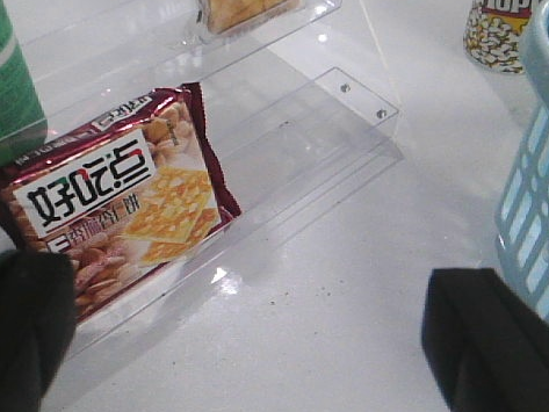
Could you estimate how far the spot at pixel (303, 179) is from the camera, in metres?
0.480
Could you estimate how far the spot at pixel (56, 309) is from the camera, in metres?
0.096
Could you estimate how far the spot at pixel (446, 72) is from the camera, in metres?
0.564
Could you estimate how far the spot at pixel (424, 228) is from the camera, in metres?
0.452
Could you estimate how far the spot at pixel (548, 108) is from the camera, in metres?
0.289
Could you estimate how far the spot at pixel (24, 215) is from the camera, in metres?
0.317
